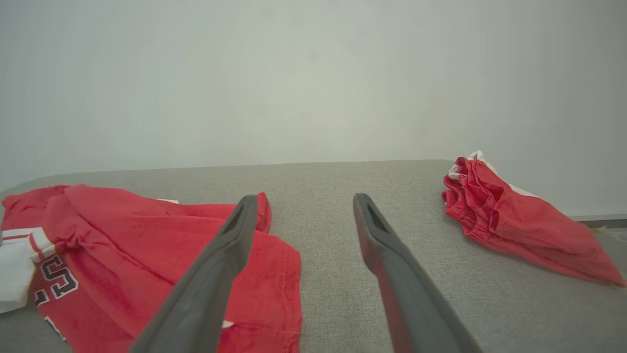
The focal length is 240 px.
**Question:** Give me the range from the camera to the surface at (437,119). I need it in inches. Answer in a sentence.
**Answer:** The surface at (437,119) has a depth from the camera of 24.5 in.

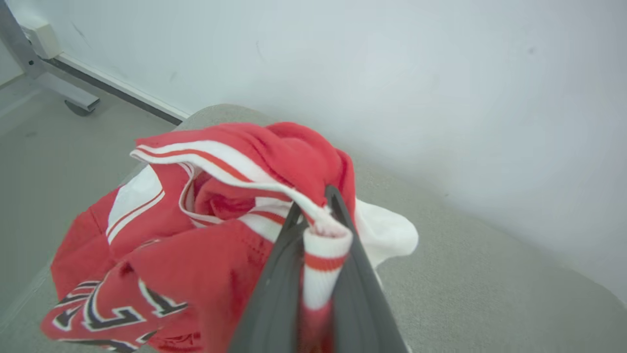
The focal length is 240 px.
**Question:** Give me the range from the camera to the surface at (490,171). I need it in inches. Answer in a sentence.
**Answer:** The surface at (490,171) has a depth from the camera of 20.6 in.

